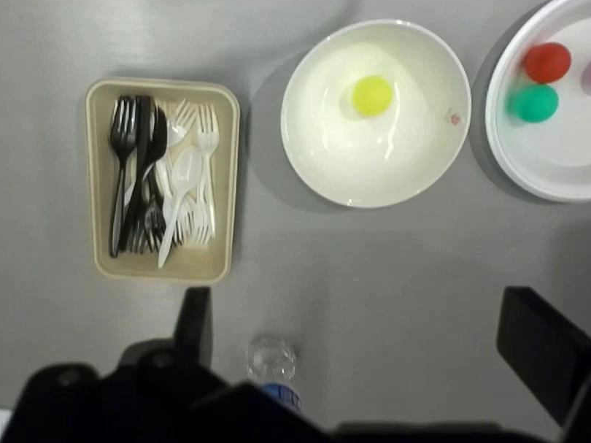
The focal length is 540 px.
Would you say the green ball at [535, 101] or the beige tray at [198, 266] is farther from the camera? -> beige tray
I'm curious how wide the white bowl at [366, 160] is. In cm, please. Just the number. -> 17.8
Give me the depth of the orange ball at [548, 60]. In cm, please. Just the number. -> 52.6
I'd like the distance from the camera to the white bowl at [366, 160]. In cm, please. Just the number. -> 57.7
